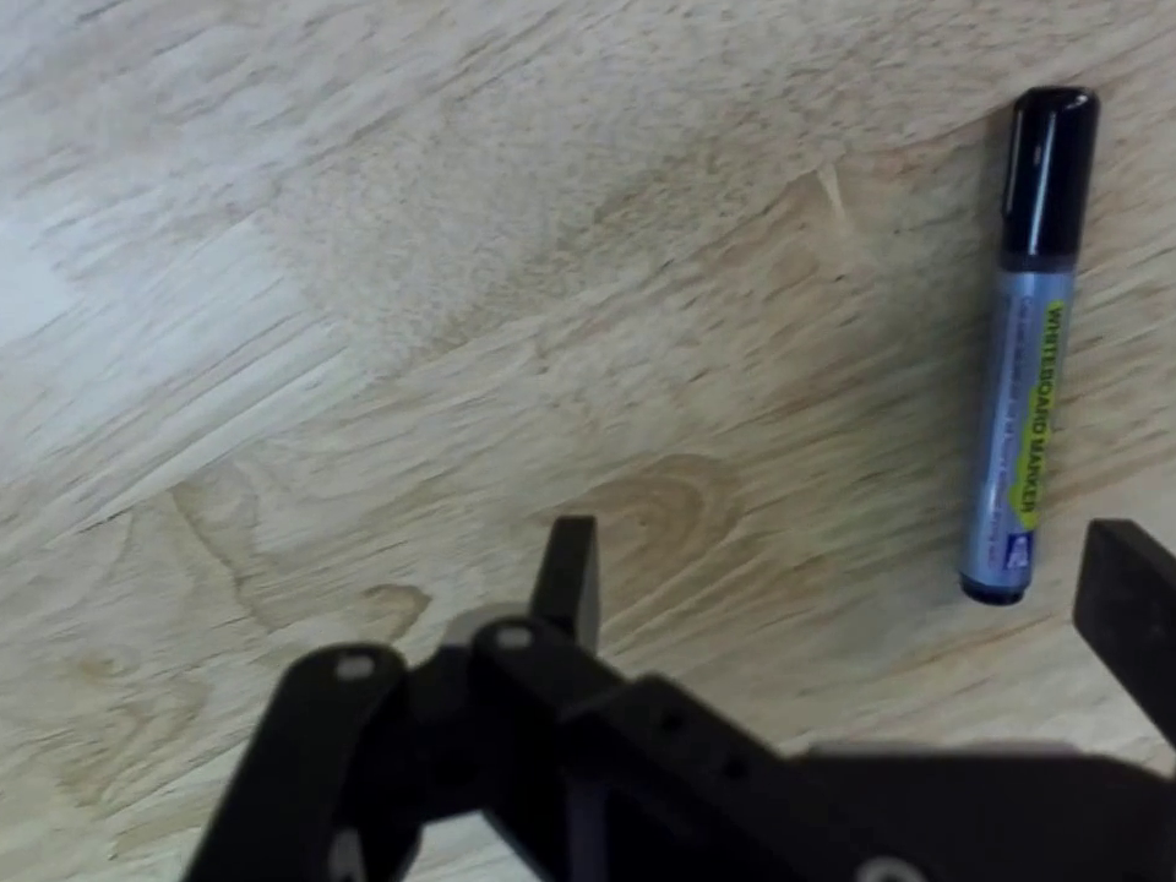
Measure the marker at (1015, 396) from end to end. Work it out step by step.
True size ≈ 12.6 cm
Endpoints: (986, 602), (1059, 88)
Size in pixels = √((1059 - 986)² + (602 - 88)²) = 519 px
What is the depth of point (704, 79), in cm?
20.6
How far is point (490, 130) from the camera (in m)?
0.211
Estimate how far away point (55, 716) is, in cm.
27.8
